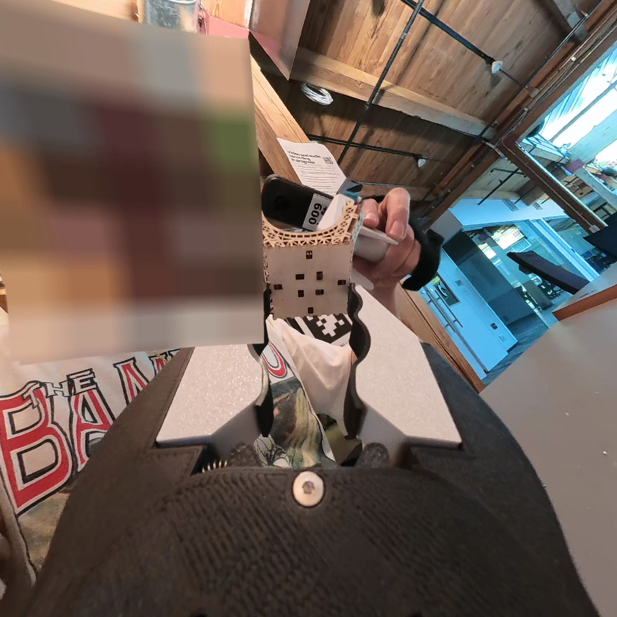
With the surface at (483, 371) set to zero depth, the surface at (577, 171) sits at 0.8 meters.
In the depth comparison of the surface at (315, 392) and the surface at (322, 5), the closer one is the surface at (315, 392).
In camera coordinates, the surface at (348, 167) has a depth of 3.8 meters.
